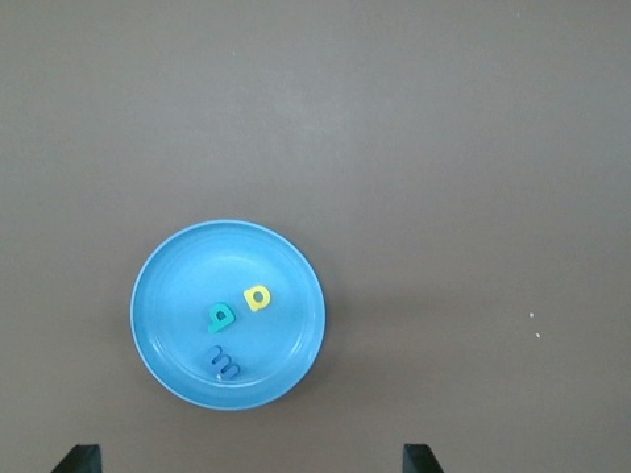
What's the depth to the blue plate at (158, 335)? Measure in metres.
I'd say 0.518 metres.
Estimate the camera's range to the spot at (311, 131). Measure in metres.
About 0.524 metres from the camera.
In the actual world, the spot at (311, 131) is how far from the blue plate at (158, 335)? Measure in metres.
approx 0.262 metres
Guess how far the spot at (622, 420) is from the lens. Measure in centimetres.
Its depth is about 56.6 centimetres.
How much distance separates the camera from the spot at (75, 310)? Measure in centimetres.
Depth: 52.4 centimetres.
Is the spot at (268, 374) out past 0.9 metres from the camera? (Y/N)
N
